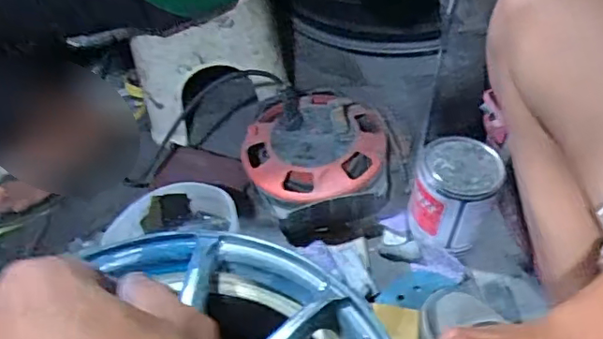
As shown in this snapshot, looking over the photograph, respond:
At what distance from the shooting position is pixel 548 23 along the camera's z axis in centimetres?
46.3

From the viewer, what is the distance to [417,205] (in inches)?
29.22

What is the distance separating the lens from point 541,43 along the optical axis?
46.5 cm

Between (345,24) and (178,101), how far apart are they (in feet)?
1.126

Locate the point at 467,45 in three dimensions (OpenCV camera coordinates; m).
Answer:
(0.216, -0.161, 0.742)

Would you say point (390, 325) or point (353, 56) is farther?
point (353, 56)

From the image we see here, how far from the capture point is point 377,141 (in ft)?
2.576

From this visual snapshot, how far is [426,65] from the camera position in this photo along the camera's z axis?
1.005 metres

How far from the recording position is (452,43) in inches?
29.21

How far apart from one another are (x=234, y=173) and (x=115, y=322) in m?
0.692

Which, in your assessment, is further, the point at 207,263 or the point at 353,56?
the point at 353,56

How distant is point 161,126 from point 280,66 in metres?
0.206

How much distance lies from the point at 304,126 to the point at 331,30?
29.4cm

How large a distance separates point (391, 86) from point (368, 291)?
0.406m

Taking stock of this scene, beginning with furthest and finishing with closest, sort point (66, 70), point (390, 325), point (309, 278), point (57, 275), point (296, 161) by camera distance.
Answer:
point (66, 70) > point (296, 161) > point (390, 325) > point (309, 278) > point (57, 275)

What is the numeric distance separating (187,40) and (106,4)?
4.69 inches

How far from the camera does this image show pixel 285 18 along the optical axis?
1.060 metres

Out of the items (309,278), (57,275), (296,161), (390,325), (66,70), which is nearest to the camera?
(57,275)

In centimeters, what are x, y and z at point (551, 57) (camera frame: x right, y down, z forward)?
(20.3, -9.1, 46.2)

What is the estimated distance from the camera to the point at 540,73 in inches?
18.46

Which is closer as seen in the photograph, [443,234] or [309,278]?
[309,278]

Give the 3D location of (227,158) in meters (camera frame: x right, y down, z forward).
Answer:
(-0.109, -0.016, 0.849)

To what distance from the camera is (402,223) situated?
767 millimetres
